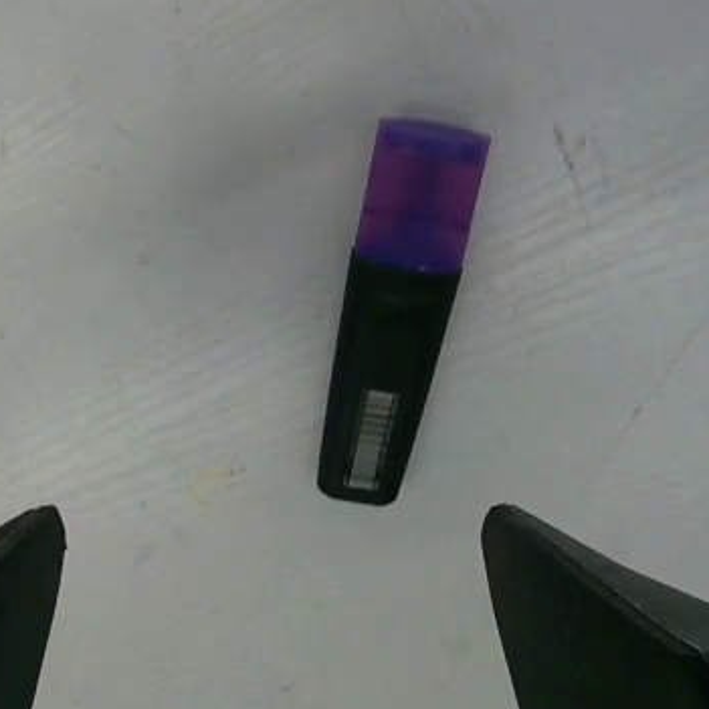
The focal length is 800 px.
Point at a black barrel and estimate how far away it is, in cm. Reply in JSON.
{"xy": [386, 382], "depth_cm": 20.5}
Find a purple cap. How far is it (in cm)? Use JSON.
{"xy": [429, 188], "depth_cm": 18.2}
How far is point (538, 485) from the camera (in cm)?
22.9
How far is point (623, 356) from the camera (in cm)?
21.0
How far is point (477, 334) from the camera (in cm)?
21.1
